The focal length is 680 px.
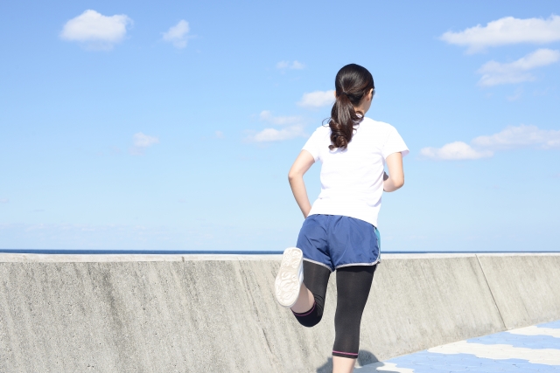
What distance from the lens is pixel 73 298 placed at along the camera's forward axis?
4051mm

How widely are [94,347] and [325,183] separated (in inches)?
67.1

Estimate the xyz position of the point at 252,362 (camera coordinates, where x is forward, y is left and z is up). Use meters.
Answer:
(4.95, 0.20, -1.29)

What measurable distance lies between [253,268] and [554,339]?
4.30 meters

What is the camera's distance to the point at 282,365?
514 cm

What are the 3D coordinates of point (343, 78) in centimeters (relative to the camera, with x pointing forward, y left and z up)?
(373, -35, 60)

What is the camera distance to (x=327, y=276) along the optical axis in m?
3.70

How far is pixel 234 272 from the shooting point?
16.9 feet

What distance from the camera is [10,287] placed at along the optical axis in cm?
377

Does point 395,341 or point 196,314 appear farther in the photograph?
point 395,341

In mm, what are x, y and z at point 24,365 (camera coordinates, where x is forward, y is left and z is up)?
(3701, 1400, -981)

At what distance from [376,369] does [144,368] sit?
2.22 m

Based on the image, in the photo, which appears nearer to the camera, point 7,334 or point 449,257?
point 7,334

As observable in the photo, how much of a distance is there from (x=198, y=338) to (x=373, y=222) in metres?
1.70

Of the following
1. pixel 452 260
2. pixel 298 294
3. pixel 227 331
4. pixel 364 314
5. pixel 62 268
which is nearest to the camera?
pixel 298 294

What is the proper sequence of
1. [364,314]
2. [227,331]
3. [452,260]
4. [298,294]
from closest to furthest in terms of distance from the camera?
[298,294] < [227,331] < [364,314] < [452,260]

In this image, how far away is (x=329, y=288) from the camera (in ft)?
19.4

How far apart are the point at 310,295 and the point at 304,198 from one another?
606 millimetres

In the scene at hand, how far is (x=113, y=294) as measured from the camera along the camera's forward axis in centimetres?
427

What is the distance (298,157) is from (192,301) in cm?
149

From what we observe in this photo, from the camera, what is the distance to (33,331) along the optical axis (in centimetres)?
380

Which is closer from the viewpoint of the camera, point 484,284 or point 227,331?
point 227,331

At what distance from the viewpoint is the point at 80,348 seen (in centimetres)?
398
